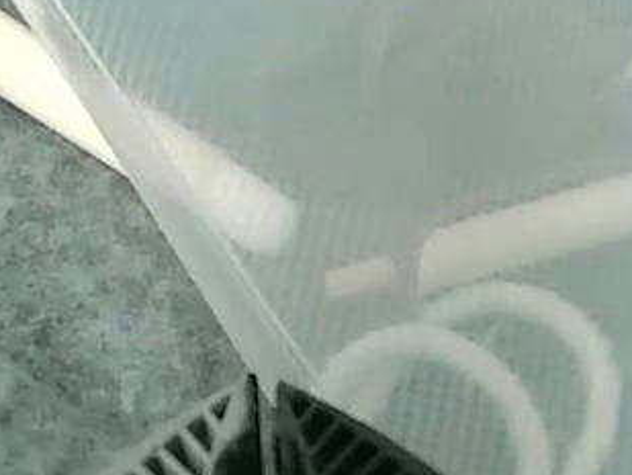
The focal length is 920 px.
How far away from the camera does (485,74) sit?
157 millimetres

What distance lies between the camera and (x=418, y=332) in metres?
0.15

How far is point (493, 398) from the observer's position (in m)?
0.14

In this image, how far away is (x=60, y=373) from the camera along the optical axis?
6.97 inches

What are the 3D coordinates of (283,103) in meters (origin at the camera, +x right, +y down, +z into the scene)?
(-0.005, -0.023, 0.159)

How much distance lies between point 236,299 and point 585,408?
0.192 feet

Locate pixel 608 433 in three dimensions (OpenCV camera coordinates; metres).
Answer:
(0.046, 0.031, 0.142)

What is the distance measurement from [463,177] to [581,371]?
3.7 centimetres

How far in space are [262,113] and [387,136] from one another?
0.02 meters

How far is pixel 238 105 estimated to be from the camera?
0.521ft

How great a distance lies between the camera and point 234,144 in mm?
156

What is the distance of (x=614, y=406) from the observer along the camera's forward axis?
0.468ft

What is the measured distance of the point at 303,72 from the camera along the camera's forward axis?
0.526 feet

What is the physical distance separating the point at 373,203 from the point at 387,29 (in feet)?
0.10

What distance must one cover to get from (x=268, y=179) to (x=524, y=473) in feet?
0.21

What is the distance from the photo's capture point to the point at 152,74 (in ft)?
0.53

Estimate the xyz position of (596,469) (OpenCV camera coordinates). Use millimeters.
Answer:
(44, 36, 140)
